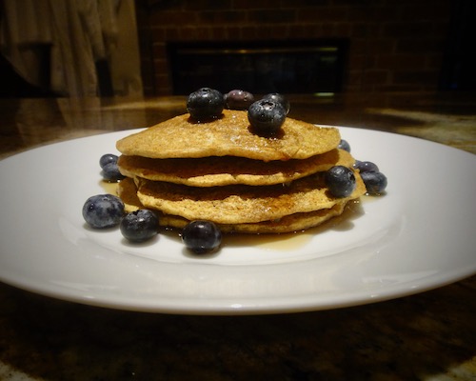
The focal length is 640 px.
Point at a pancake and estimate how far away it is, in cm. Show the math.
Location: (230, 170)
Endpoints: (122, 171), (352, 162)
Apparent size = √((352 - 122)² + (171 - 162)²) = 230 px
Actual size ≈ 10.4 cm
Distance from the camera = focal length · actual size / apparent size = 640 · 10.4 / 230 = 28.9 cm
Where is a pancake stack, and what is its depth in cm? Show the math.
Location: (234, 174)
Endpoints: (120, 169), (362, 182)
Apparent size = √((362 - 120)² + (182 - 169)²) = 242 px
Actual size ≈ 10.9 cm
Distance from the camera = focal length · actual size / apparent size = 640 · 10.9 / 242 = 28.8 cm
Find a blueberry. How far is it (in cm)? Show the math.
Location: (103, 210)
Endpoints: (83, 213), (123, 208)
Apparent size = √((123 - 83)² + (213 - 208)²) = 40 px
Actual size ≈ 1.7 cm
Distance from the camera = focal length · actual size / apparent size = 640 · 1.7 / 40 = 27.2 cm
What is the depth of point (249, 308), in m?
0.20
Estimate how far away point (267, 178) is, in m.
0.28
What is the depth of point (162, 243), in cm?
26.6
